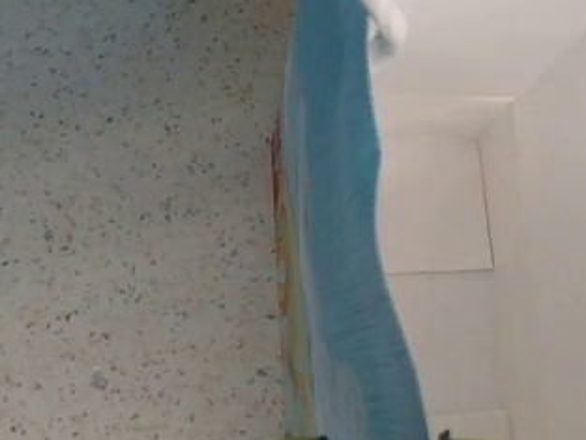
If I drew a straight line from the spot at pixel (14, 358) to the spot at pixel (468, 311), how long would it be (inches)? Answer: The distance of the spot at pixel (14, 358) from the spot at pixel (468, 311) is about 8.4 inches.
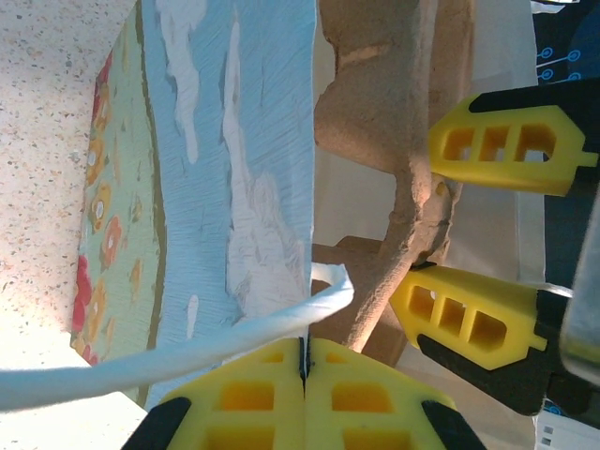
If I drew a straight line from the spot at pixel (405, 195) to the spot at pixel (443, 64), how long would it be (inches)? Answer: The distance of the spot at pixel (405, 195) from the spot at pixel (443, 64) is about 2.3 inches.
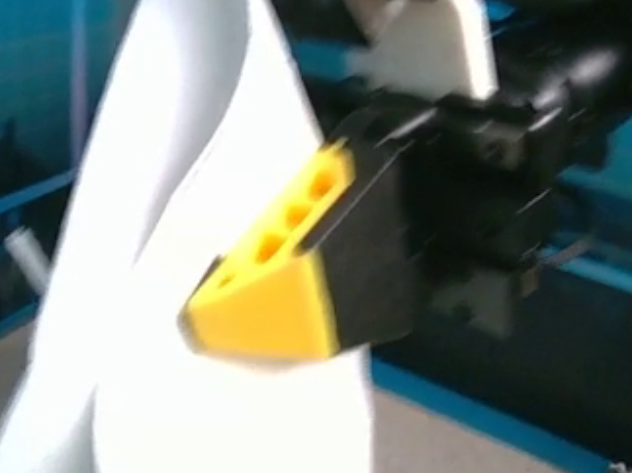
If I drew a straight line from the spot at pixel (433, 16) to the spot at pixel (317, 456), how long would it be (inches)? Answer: The distance of the spot at pixel (433, 16) from the spot at pixel (317, 456) is about 5.3 inches.
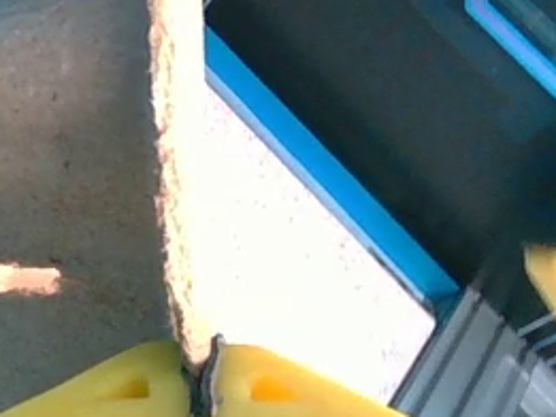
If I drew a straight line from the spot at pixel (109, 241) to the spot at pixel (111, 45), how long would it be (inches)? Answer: The distance of the spot at pixel (109, 241) from the spot at pixel (111, 45) is about 1.1 inches.
